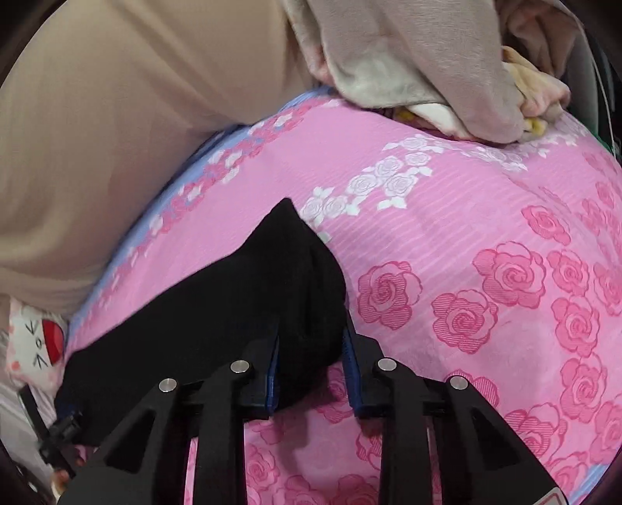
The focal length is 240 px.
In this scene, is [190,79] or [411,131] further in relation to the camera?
[190,79]

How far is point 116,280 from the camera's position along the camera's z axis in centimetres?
40.1

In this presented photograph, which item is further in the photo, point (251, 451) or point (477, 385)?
point (251, 451)

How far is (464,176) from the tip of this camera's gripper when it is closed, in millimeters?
138

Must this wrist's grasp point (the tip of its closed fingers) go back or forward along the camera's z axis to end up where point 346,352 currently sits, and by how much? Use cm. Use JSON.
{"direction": "back", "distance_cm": 3.8}

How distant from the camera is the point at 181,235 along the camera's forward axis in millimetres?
288

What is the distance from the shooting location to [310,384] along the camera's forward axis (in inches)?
4.10

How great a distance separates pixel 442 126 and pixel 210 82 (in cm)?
37.8

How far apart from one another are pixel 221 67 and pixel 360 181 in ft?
1.157

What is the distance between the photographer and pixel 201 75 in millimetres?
294

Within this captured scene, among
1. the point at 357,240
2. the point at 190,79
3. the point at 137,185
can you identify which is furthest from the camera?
the point at 137,185

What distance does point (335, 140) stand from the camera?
9.24 inches

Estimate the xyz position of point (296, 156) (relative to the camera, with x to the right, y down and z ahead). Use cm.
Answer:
(-1.7, -11.6, 25.3)

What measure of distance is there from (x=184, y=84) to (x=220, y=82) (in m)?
0.067

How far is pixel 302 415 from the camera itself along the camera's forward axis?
0.325 feet

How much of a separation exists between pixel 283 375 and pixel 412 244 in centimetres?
9.6

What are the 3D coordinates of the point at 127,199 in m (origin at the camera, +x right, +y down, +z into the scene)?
(-0.407, -0.133, 0.403)

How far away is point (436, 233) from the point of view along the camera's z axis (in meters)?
0.121

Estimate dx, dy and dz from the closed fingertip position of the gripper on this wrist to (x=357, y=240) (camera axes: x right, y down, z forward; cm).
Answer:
(2.8, -4.9, 2.0)

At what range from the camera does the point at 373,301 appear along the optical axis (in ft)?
0.397

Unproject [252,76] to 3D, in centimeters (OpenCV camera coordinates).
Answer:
(-10.6, -32.6, 32.6)

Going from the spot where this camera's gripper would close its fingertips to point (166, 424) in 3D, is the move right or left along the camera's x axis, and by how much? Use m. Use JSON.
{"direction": "left", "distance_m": 0.043}

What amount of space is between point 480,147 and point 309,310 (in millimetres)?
244

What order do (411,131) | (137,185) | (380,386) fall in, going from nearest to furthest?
(380,386)
(411,131)
(137,185)

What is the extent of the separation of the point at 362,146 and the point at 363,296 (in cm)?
15.2

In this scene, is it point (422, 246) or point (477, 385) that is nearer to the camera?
point (477, 385)

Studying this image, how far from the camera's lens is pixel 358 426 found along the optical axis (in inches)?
3.33
